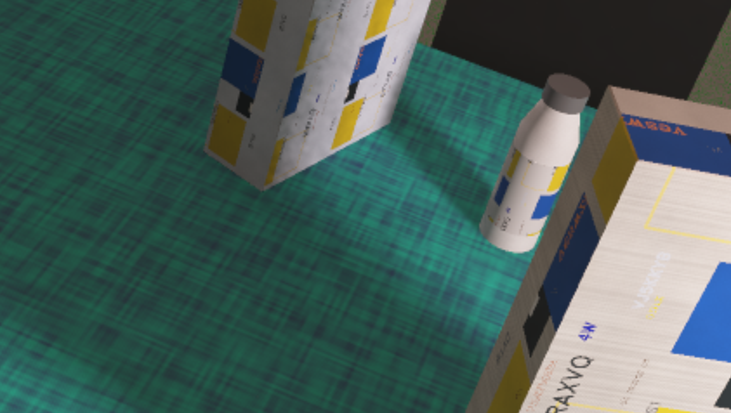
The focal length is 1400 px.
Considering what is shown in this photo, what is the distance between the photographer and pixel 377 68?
1.038 m

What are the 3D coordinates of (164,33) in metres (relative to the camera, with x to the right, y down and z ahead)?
(-0.163, -0.140, 1.132)

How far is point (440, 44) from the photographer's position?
1.764 meters

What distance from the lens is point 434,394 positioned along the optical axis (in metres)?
0.871

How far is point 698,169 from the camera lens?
561mm

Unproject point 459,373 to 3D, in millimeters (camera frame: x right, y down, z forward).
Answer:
(59, 106, 893)

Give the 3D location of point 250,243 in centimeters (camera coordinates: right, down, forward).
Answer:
(-7.7, 2.5, 94.3)

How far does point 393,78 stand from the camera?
3.513ft

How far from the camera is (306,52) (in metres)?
0.934

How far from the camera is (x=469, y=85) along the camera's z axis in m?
1.194

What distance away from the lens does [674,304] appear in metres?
0.600

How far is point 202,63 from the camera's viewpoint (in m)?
1.111
